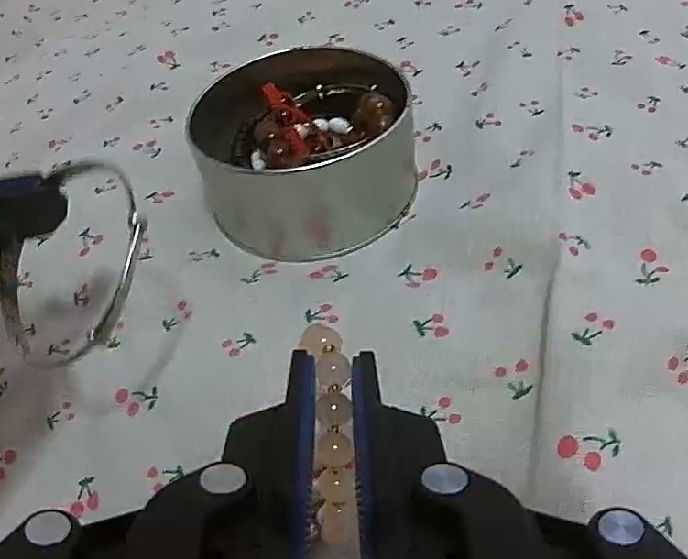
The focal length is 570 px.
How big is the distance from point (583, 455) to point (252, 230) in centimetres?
15.2

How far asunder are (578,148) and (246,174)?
0.137 m

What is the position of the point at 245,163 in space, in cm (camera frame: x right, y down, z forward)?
(-4.3, -5.0, 24.1)

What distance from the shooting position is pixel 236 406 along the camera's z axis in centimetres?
18.1

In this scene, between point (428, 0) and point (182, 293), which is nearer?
point (182, 293)

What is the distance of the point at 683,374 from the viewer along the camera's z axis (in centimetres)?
14.7

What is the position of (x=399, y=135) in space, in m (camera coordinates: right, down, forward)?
(0.022, -0.056, 0.214)

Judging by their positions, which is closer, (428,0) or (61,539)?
(61,539)

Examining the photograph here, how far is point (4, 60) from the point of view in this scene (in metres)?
0.434

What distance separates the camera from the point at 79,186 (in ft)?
0.926

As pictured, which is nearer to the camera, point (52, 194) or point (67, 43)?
point (52, 194)

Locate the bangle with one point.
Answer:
(75, 261)

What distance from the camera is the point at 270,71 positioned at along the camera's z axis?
0.263 meters

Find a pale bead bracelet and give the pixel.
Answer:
(333,426)

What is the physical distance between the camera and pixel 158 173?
27.9 centimetres

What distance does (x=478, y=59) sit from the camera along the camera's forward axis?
294 mm

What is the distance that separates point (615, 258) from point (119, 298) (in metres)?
0.191

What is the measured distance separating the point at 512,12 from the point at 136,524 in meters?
0.341

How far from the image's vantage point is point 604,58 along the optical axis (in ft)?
0.866
